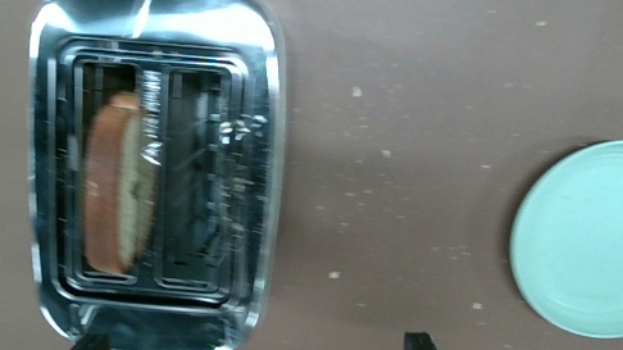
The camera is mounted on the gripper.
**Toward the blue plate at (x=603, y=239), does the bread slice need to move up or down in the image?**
down

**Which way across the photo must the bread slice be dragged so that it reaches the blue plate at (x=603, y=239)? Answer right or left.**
right

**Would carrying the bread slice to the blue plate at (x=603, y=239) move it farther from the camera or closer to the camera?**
farther

